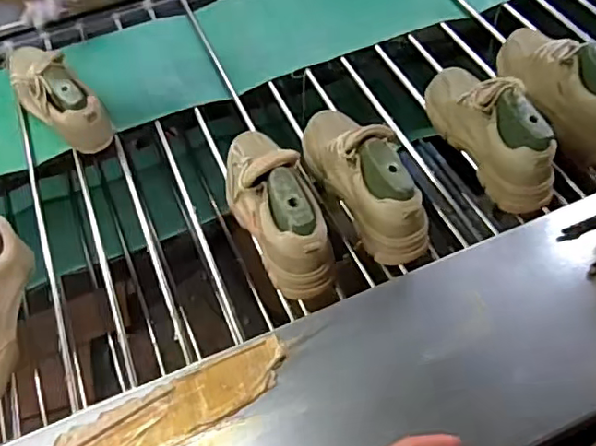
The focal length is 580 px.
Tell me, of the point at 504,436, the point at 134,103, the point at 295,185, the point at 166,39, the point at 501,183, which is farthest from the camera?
the point at 166,39

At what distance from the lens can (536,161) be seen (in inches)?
30.60

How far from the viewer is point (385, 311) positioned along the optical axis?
0.689 metres

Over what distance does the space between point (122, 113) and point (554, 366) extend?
2.616 feet

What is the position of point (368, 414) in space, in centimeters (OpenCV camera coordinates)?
(7.9, 21.3, 64.6)

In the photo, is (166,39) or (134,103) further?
(166,39)

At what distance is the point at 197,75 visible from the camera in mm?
1076

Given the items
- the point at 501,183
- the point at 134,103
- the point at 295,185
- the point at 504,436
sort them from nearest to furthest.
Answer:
the point at 504,436, the point at 295,185, the point at 501,183, the point at 134,103

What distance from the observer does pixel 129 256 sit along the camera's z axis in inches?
49.92

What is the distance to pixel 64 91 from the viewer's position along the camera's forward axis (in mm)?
916

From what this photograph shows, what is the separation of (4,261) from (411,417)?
53.4 cm

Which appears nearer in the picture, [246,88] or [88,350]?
[246,88]

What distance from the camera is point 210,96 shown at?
1.035m

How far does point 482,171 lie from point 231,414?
49.6 cm

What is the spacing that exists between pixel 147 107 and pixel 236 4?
0.374 m

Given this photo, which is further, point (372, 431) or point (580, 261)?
point (580, 261)

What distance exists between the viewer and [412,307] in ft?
2.269

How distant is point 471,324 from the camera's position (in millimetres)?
684

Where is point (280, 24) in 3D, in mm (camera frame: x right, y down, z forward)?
(-35, -413, 1205)

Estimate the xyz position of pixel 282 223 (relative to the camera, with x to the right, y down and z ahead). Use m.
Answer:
(-0.019, 0.001, 0.720)

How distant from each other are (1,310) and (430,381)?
0.530 metres

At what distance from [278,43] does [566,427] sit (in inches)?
33.08

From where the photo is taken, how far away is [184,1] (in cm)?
126.6
